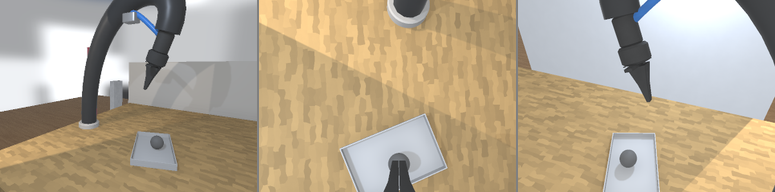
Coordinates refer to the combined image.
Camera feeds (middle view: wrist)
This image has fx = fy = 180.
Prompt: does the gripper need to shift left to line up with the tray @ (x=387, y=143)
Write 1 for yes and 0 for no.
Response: 1

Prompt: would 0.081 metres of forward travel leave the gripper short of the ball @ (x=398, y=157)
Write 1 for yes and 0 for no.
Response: 1

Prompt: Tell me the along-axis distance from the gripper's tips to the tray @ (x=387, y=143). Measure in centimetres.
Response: About 17.6 centimetres along the axis.

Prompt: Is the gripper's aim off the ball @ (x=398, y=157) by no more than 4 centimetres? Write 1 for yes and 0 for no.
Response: 0

